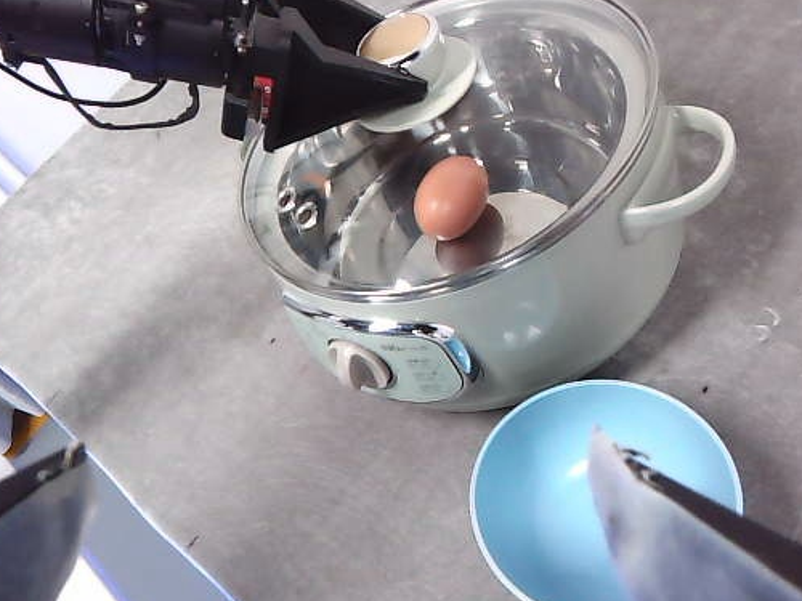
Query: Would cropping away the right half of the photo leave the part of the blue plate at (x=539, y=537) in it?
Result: No.
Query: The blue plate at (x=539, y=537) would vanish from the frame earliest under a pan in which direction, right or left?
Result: Left.
